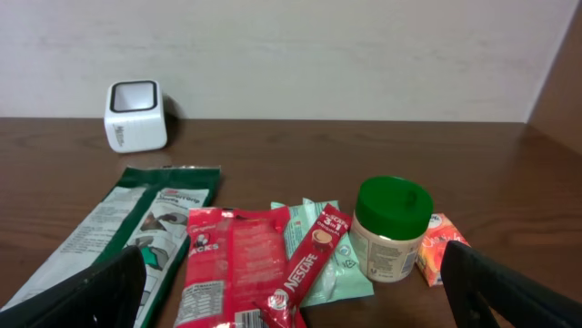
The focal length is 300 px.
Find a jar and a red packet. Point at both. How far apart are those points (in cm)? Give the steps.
Jar: pixel (393, 212), depth ≈ 24.7 cm
Red packet: pixel (277, 305), depth ≈ 22.6 cm
Offset in the image plane ≈ 11.7 cm
Depth offset = 24.7 - 22.6 = 2.1 cm
Total distance = √(offset in the image plane² + depth offset²) = √(11.7² + 2.1²) = 11.9 cm
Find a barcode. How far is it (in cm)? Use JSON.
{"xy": [409, 262], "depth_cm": 27.2}
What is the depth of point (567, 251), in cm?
32.1
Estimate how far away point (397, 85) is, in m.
0.584
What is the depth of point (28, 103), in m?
0.581
